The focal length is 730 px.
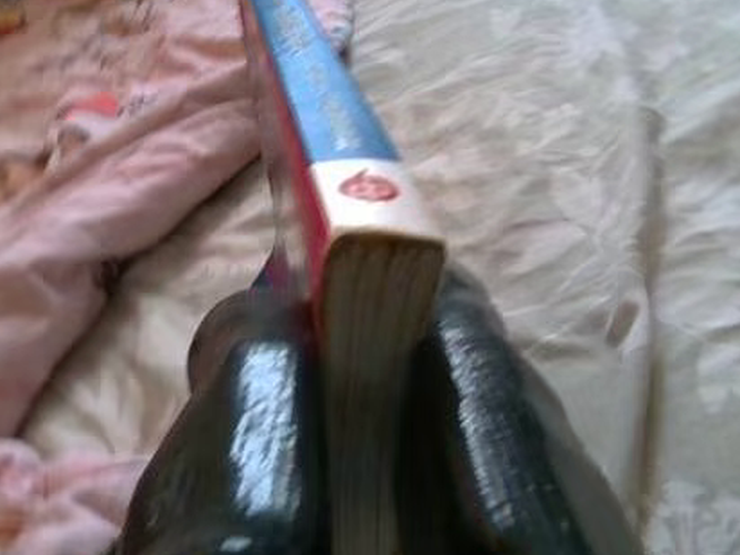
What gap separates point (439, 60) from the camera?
518 millimetres

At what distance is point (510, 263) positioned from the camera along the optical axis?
0.33 m

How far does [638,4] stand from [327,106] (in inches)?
18.33

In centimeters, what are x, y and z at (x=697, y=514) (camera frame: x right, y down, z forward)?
(9.8, 7.1, 22.0)

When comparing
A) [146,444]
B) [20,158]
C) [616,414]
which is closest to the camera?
[616,414]

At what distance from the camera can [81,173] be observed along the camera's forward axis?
18.16 inches

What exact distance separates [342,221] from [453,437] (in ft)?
0.07

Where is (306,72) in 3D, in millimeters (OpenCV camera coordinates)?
(-9, -29, 103)

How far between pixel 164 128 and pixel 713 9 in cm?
35.3

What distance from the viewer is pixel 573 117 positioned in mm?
407

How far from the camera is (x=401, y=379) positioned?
0.07 m

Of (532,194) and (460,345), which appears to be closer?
(460,345)

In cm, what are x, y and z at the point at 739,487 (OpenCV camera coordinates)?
(11.2, 6.4, 22.3)

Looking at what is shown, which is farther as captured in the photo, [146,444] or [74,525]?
[146,444]

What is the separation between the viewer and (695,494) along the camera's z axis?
8.84 inches

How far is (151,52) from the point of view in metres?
0.67

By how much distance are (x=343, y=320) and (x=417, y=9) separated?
1.898 feet

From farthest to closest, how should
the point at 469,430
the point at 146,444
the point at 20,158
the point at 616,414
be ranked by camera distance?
1. the point at 20,158
2. the point at 146,444
3. the point at 616,414
4. the point at 469,430

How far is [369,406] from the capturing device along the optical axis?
0.246ft

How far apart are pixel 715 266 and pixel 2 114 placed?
64.0 centimetres

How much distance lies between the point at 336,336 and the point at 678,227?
283 mm

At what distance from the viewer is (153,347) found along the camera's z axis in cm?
36.3

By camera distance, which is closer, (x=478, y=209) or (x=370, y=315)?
(x=370, y=315)
